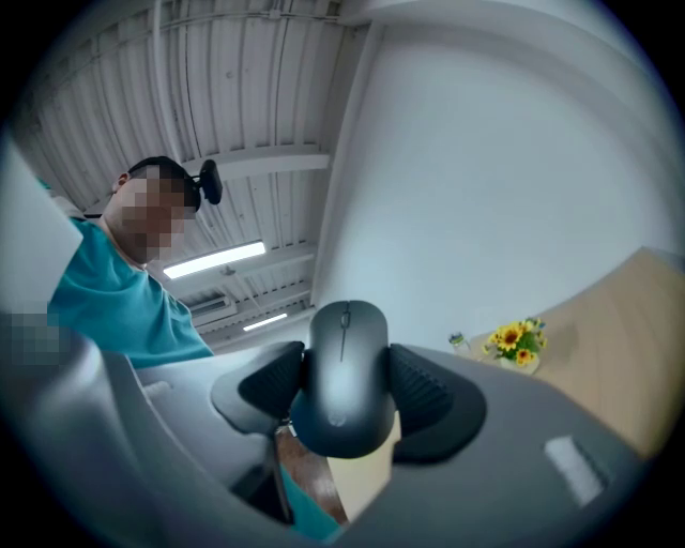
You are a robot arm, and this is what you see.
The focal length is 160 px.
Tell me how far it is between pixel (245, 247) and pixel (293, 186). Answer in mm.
Around 976 mm.
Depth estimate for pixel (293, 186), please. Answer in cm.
Around 187.5 cm.
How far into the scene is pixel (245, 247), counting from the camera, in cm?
Around 153.0 cm.
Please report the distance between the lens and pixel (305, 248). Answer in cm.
Around 284.8 cm.
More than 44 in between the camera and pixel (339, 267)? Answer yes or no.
Yes.
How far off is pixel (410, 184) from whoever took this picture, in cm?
Around 94.2 cm.
